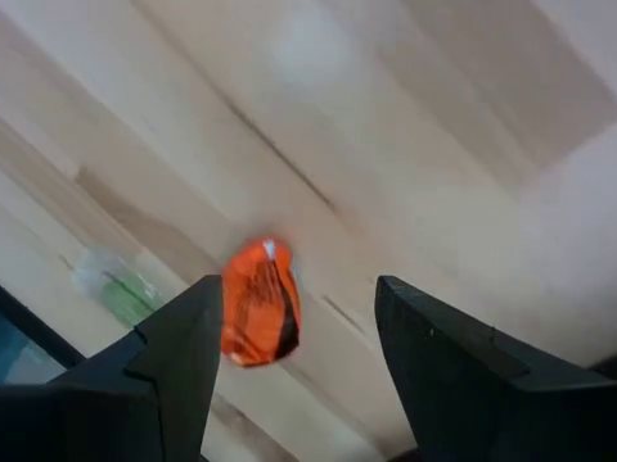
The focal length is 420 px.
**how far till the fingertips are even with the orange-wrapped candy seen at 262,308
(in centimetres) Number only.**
6.7

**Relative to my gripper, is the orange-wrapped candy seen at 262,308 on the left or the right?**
left

